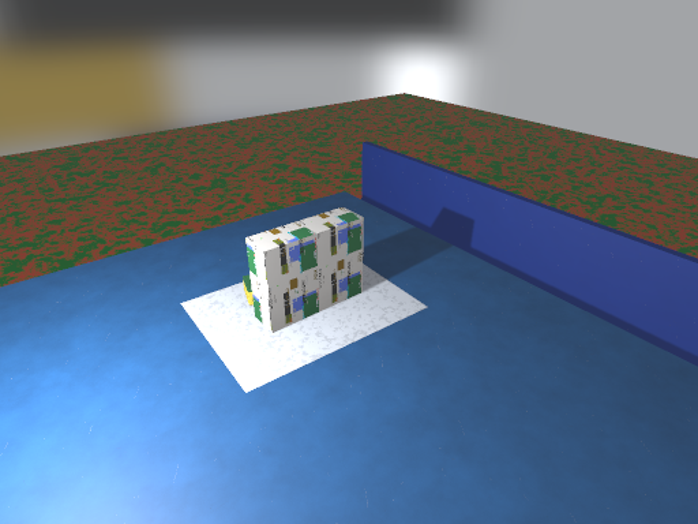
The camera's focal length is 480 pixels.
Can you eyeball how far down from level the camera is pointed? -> 30°
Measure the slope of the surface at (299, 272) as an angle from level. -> 90°
